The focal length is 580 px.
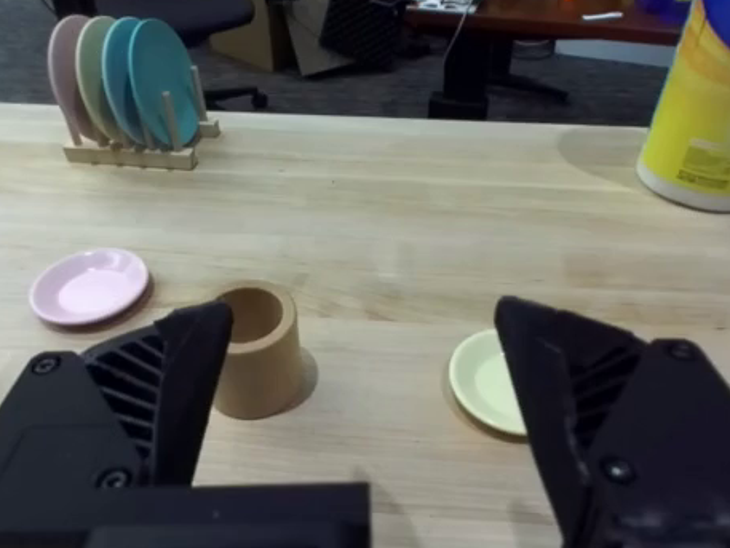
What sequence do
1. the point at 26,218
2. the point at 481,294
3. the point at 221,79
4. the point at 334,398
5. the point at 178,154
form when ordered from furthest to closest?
the point at 221,79 → the point at 178,154 → the point at 26,218 → the point at 481,294 → the point at 334,398

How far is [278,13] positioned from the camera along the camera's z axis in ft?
9.409

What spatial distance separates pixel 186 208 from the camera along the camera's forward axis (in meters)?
0.507

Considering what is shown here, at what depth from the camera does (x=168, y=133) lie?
53.8cm

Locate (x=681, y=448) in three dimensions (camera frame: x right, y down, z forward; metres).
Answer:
(0.060, 0.033, 0.112)

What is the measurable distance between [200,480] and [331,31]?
2.904m

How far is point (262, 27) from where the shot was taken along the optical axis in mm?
2881

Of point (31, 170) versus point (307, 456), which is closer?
point (307, 456)

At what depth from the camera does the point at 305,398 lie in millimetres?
354

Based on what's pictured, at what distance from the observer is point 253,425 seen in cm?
33.9

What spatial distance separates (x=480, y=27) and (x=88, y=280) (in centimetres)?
111.2

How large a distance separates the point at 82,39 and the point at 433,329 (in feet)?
1.276

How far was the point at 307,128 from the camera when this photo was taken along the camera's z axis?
0.624m

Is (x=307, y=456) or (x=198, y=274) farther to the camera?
(x=198, y=274)

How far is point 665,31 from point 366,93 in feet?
5.797

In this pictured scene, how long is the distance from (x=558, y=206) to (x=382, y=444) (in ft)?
0.951

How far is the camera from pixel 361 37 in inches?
115.91

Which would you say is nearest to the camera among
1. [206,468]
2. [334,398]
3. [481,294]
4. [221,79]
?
[206,468]

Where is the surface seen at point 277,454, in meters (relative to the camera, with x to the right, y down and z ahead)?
(-0.049, 0.100, 0.325)

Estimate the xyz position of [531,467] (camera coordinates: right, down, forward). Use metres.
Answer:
(0.091, 0.106, 0.321)

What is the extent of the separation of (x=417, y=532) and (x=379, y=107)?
2561 millimetres

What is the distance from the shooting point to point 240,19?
2009 millimetres

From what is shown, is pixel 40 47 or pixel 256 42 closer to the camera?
pixel 256 42
